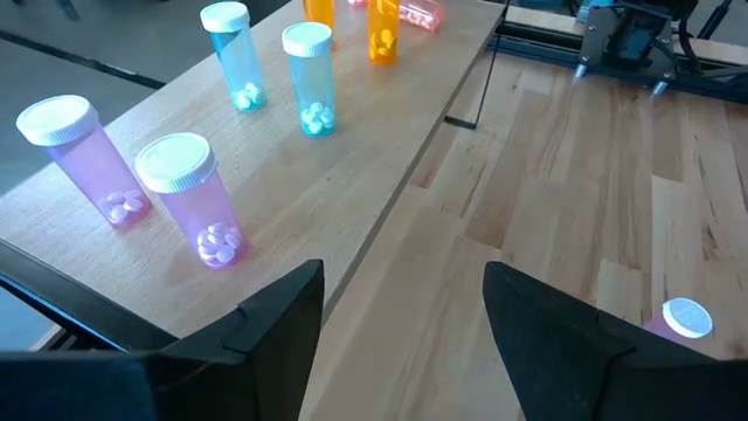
If a second camera were placed far out along the first camera's view direction, facing back at it, which object would it see as closer, the orange bottle at column 382, row 46 or the pink bottle at column 59, row 123? Answer in JSON.

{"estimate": "the orange bottle"}

To find the orange bottle at column 382, row 46 in the image after spotting the white cap at column 175, row 163, should I look left or right? Answer in JSON.

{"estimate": "right"}

Name the side of the orange bottle at column 382, row 46 where the white cap at column 175, row 163 is, right or left. Answer in JSON.

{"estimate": "left"}

If the pink bottle at column 59, row 123 slid sideways at a constant speed, which way, right or left, would get it out of the photo later? Answer in JSON.

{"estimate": "right"}

Using the usual image convention with the origin at the top-left corner, which has a greater row index: the white cap at column 175, row 163 or the orange bottle at column 382, row 46? Answer in JSON.

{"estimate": "the white cap"}

